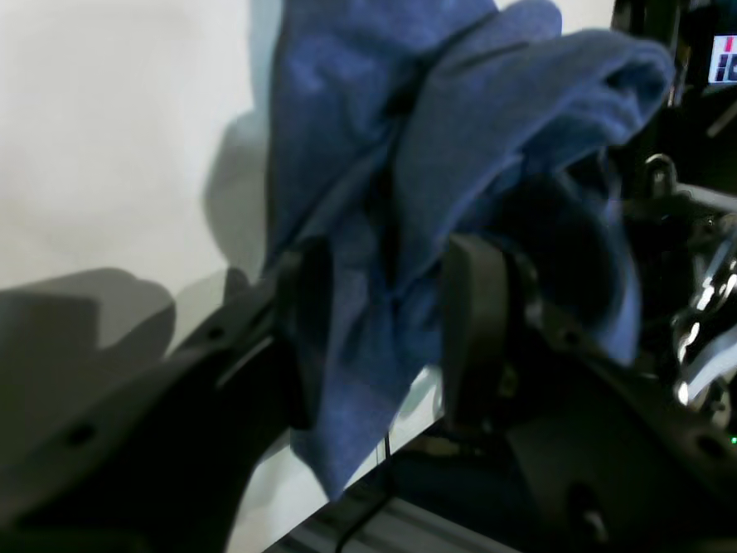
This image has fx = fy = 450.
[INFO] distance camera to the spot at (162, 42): 13.3cm.
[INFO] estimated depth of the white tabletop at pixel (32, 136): 11.4cm.
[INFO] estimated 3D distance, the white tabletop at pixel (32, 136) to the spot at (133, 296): 4.6cm.
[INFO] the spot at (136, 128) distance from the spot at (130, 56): 1.8cm.
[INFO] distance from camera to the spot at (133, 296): 13.5cm.
